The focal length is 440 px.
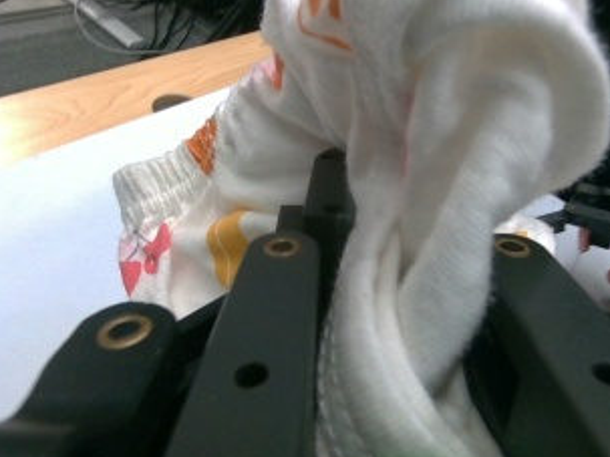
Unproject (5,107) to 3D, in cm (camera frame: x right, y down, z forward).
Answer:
(-25.9, -10.5, 40.0)

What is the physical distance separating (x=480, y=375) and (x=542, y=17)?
0.184ft

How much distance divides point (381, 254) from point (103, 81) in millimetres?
470

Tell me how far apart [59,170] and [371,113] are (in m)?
0.33

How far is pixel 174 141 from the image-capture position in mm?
397

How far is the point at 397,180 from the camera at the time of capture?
82mm

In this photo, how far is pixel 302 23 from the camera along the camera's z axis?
10.1 cm

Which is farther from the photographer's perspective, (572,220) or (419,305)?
(572,220)

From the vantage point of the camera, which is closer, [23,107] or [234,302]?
[234,302]

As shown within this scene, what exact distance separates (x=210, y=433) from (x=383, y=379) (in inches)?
0.99

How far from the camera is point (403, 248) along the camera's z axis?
0.07 meters

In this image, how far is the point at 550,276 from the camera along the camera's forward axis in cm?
6.9

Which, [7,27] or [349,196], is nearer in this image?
[349,196]

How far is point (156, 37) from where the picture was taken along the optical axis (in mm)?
1645

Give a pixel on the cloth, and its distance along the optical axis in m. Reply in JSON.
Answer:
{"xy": [439, 186], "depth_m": 0.070}

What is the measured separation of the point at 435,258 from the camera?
67mm

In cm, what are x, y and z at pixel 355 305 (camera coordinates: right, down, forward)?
(0.8, 1.2, 6.8)

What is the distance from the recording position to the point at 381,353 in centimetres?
6.3
